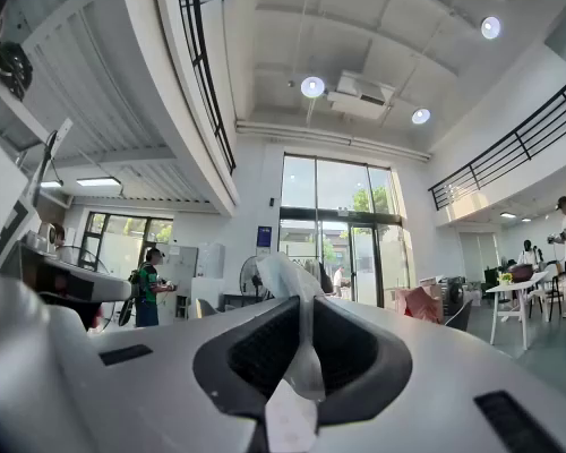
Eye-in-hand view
In this picture, how far from the camera is the surface at column 466, row 187? Roughly is fine. About 10 feet
Does the surface at column 352, row 114 sit beyond the 32 feet mark from the camera? No
The surface at column 337, row 146 — depth? Roughly is fine. About 15 feet
What's the z-distance of the surface at column 203, row 228 from the camera? Roughly is fine. About 12 feet
Please tell me the depth of the surface at column 367, row 231 as seen from the camera. Roughly is fine. About 14 feet
What distance separates the surface at column 411, row 91 from the camera? Roughly is fine. About 11 feet
